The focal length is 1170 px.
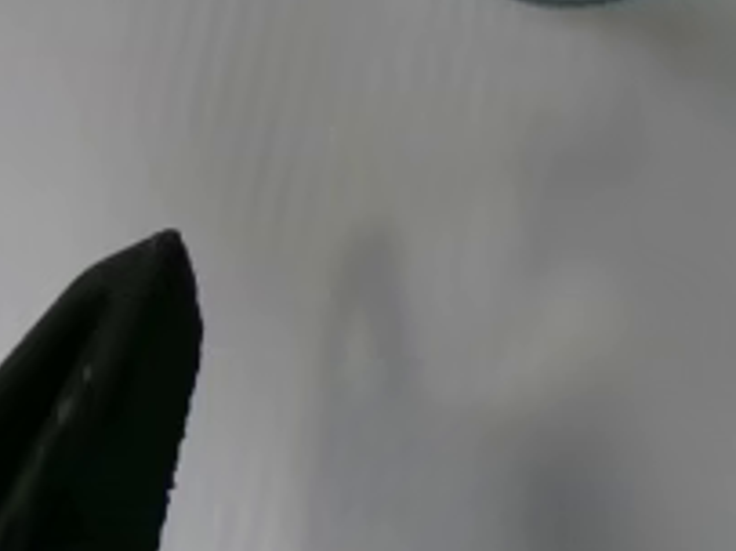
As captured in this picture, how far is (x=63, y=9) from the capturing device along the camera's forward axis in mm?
225

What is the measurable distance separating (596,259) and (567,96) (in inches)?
1.23

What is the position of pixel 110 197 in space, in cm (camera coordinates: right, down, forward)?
(-4.5, -1.4, 21.9)

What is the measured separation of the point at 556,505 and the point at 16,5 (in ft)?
0.439

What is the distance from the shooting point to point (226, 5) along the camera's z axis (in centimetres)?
22.3

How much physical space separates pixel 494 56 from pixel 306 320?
60 millimetres

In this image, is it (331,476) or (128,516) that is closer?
(128,516)

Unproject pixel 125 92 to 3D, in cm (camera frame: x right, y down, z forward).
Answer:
(-4.3, -3.3, 22.2)

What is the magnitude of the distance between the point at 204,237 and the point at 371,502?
56 mm

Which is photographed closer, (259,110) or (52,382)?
(52,382)

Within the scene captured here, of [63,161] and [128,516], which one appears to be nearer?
[128,516]

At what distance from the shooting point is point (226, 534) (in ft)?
0.681

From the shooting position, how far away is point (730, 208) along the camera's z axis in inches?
8.30

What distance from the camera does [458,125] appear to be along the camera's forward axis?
0.712ft

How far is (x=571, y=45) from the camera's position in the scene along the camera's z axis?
218mm

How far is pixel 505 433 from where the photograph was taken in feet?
0.679

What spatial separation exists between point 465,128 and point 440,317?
0.035 metres

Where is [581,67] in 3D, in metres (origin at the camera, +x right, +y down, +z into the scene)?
(0.041, -0.039, 0.217)

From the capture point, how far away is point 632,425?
0.206 m

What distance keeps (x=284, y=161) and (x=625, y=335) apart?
0.228 feet

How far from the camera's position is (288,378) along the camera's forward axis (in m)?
0.211
